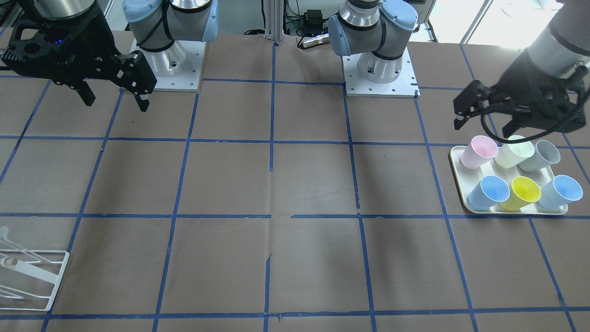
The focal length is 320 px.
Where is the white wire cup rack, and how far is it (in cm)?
(40, 274), 69.1 cm
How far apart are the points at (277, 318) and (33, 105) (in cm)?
97.5
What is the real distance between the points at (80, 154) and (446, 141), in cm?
108.2
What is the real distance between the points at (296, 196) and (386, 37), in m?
0.537
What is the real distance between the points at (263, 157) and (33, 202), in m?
0.611
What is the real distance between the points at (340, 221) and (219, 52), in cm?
74.1
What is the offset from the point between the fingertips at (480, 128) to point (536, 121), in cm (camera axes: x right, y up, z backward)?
6.3, 0.6, 5.4
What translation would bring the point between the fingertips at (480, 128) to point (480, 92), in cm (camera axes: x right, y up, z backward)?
-5.3, 4.4, 9.6
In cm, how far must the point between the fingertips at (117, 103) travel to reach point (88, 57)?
12.2
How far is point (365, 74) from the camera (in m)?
1.101
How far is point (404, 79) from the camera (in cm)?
110.1
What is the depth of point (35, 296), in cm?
71.8
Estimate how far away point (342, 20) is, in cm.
90.3
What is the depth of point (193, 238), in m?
0.812
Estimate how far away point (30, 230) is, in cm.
80.3
